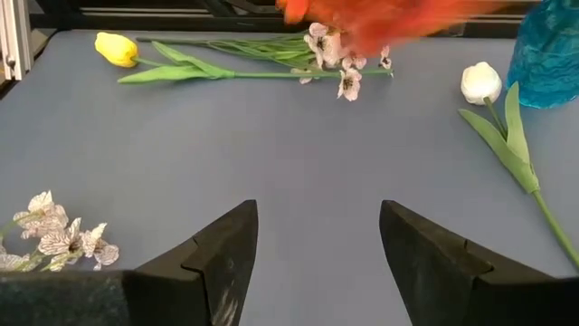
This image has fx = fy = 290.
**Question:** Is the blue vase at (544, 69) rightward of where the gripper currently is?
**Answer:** yes

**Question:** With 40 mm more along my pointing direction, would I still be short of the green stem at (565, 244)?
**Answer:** yes

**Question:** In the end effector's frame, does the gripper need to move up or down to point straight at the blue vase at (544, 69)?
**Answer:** up

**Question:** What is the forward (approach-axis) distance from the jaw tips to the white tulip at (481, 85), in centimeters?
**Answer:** 18.8 cm

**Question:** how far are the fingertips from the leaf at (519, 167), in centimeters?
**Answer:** 21.5 cm

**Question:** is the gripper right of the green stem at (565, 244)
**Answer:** no

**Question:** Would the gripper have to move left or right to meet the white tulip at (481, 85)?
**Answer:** right

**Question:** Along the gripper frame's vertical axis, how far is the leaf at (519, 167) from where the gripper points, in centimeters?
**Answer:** down by 3.0 cm

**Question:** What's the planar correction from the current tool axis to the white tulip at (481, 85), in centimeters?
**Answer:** right by 16.8 cm and up by 2.9 cm

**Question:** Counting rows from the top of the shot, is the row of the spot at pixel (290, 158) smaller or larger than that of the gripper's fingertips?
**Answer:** smaller

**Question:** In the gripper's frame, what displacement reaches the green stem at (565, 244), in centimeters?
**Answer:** right by 18.4 cm, down by 7.0 cm and forward by 7.8 cm

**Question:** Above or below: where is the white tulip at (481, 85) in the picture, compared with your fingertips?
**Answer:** above

